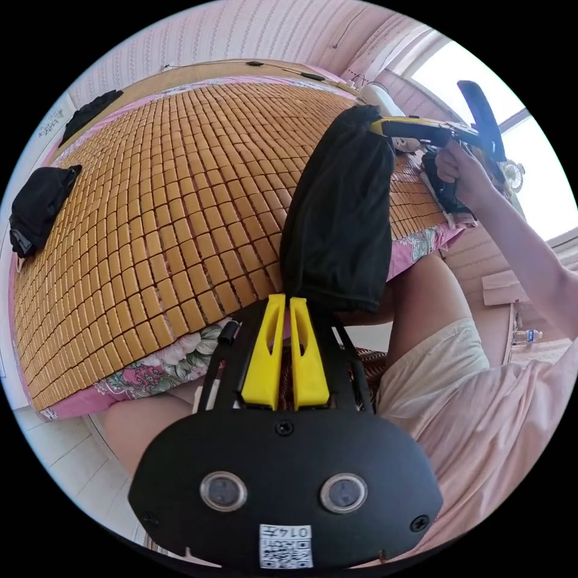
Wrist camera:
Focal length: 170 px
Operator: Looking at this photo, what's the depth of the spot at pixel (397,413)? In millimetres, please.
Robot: 200 millimetres
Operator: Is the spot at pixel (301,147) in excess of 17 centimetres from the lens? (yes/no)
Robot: yes
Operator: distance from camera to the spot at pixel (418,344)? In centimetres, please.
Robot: 27 centimetres
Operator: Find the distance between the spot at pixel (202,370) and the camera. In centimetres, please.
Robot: 24 centimetres
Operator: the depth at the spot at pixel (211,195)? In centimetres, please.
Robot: 25 centimetres
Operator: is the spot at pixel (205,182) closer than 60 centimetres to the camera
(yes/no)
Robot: yes
